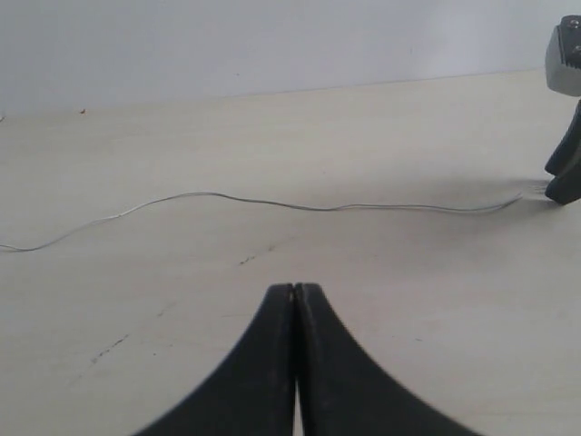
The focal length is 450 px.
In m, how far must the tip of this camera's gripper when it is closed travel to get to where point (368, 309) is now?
0.226

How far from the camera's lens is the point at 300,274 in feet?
1.197

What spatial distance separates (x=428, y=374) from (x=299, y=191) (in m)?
0.224

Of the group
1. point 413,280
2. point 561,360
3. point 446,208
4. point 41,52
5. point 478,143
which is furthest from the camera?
point 41,52

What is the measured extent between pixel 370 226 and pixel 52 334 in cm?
27.1

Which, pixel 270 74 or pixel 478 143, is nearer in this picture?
pixel 478 143

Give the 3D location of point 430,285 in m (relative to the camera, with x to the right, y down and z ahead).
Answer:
(0.109, 0.068, 0.346)

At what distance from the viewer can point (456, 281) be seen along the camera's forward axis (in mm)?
348

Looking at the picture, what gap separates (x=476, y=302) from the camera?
33.0 centimetres

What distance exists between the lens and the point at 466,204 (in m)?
0.422

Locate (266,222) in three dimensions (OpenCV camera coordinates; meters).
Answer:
(-0.021, 0.024, 0.421)

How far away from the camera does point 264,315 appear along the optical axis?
0.096 m

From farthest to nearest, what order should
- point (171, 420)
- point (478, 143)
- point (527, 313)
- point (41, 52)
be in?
point (41, 52)
point (478, 143)
point (527, 313)
point (171, 420)

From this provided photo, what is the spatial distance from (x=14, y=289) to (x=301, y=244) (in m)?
0.243

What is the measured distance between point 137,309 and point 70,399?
0.075 meters

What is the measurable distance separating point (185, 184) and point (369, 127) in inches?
9.42

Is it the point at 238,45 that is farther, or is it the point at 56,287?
the point at 238,45

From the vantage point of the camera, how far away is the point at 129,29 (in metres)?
0.598

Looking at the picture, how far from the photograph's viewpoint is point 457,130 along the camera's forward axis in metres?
0.540

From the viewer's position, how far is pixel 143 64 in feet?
2.060

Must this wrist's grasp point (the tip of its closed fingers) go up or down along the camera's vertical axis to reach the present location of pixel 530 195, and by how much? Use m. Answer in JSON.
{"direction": "up", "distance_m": 0.034}

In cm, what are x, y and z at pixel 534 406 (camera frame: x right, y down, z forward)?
(14.5, 12.3, 26.6)

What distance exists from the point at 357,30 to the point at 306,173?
25.9cm

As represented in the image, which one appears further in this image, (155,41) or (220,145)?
(155,41)

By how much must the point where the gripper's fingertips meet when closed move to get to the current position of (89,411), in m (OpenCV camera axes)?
(-0.127, 0.103, 0.164)

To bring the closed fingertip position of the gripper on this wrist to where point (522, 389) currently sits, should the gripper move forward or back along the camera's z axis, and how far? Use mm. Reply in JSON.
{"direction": "forward", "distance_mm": 156}

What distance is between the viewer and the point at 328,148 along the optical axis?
525 mm
